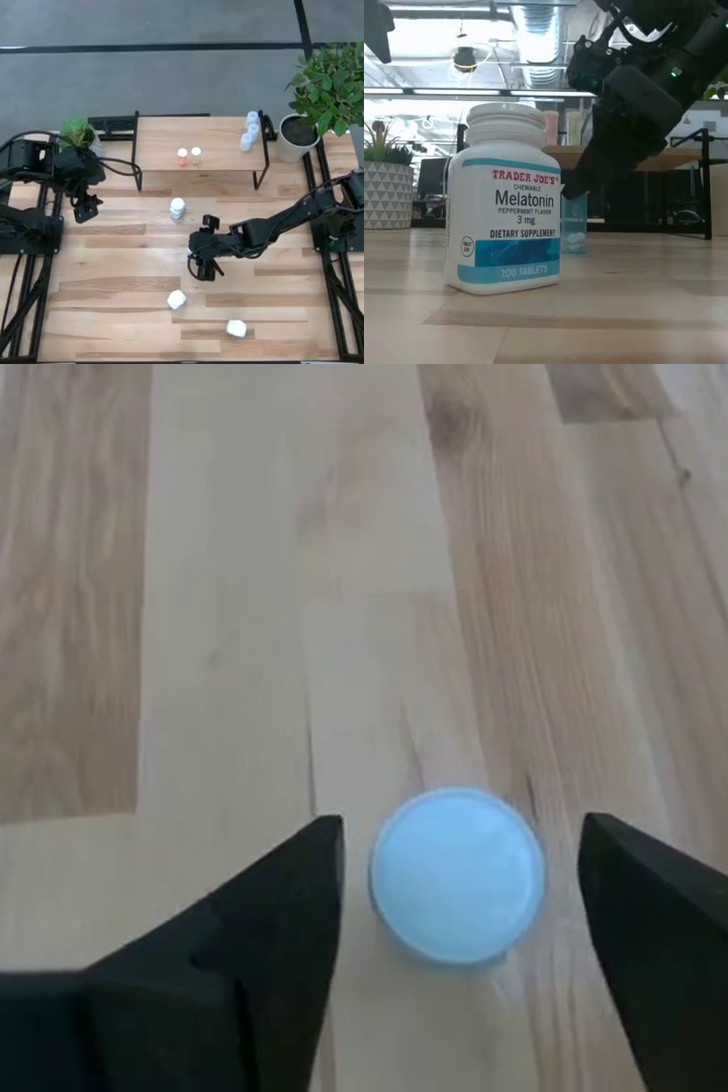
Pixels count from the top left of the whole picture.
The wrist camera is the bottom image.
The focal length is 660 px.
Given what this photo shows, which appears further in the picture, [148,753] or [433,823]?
[148,753]

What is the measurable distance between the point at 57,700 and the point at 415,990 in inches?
4.72

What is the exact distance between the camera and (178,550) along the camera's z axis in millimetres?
199

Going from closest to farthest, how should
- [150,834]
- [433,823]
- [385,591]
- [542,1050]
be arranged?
[433,823] → [542,1050] → [150,834] → [385,591]

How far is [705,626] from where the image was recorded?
0.183 m

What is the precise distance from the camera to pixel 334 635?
0.186 m

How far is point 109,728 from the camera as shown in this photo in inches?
7.01

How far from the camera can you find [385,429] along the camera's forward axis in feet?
0.705

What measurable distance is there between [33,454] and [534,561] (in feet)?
0.530

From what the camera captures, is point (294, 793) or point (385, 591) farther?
point (385, 591)

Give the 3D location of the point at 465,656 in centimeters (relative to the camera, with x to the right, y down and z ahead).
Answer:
(2.9, -2.0, 18.2)

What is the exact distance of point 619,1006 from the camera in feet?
0.288

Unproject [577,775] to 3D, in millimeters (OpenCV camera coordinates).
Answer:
(56, 12, 168)

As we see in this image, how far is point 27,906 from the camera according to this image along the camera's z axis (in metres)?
0.161

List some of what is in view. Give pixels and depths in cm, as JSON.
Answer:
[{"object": "small pale-blue medicine bottle", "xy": [456, 876], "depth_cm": 9.6}]

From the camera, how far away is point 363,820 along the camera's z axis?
0.166 metres

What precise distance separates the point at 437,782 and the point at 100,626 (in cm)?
10.5

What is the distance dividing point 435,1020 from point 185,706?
10.1 centimetres
